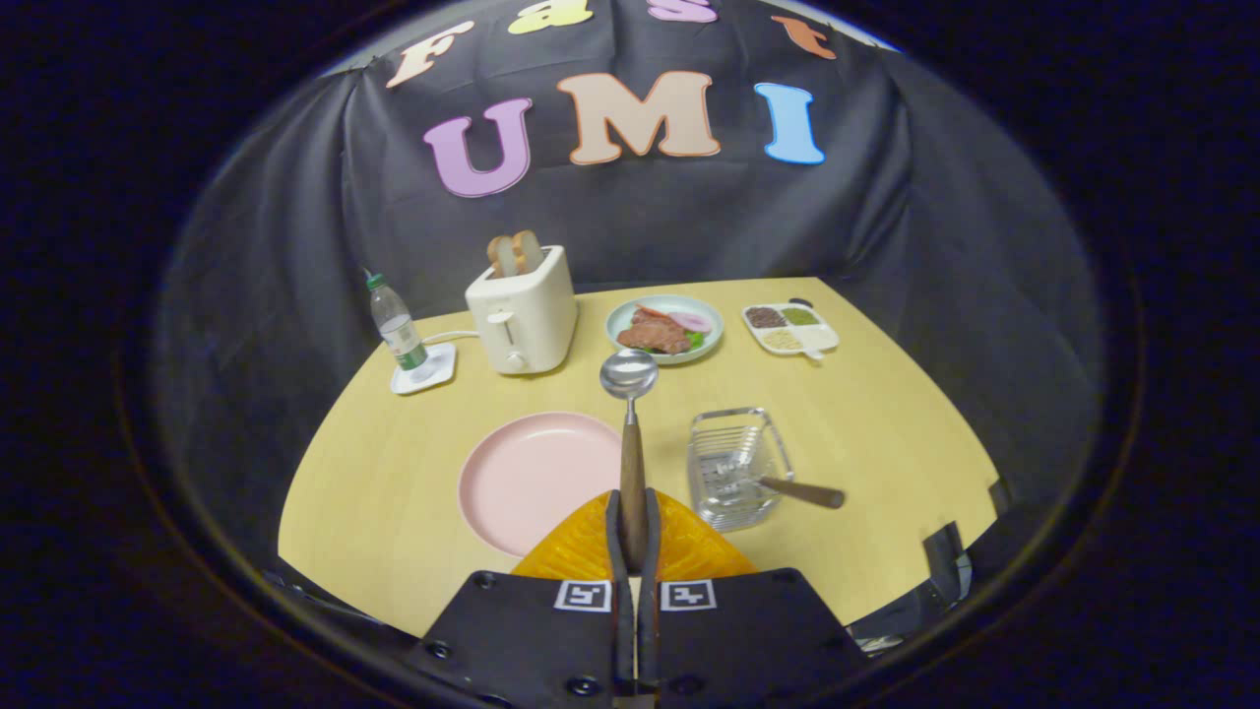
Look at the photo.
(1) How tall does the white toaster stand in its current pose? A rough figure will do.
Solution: 0.17 m
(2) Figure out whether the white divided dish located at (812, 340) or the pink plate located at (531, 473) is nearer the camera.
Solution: the pink plate
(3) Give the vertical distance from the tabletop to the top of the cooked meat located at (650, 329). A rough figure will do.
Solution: 0.05 m
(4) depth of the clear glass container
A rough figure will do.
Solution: 0.32 m
